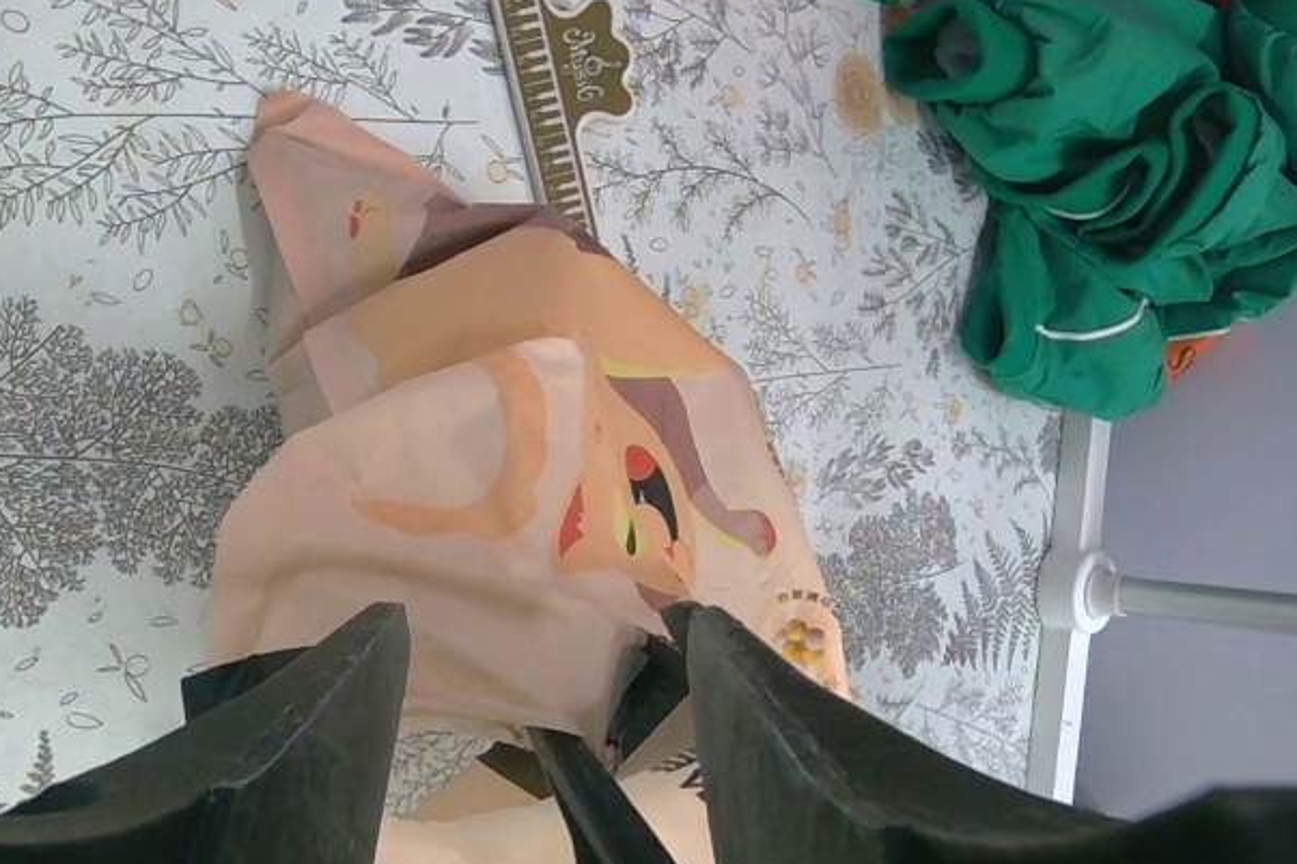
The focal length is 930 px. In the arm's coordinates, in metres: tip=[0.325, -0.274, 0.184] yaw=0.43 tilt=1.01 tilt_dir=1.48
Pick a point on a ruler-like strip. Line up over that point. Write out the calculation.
Ruler-like strip: pixel (567, 54)
Where the gripper would land: (426, 593)
Error right in the picture ~ 0.127 m
Error up in the picture ~ 0.175 m
Picture right, in the arm's axes = (cos(yaw), sin(yaw)) = (cos(0.43), sin(0.43)) = (0.909, 0.417)
Picture up, in the arm's axes = (-sin(yaw), cos(yaw)) = (-0.417, 0.909)
Move = error right * picture right + error up * picture up = 0.127 * (0.909, 0.417) + 0.175 * (-0.417, 0.909) = (0.042, 0.212) m
Target = tip + move = (0.325, -0.274) + (0.042, 0.212) = (0.367, -0.062) m
Length of the move = sqrt(0.042**2 + 0.212**2) = 0.216 m
Lined up before moving (within 0.02 m)? 0.216 >= 0.02, so no
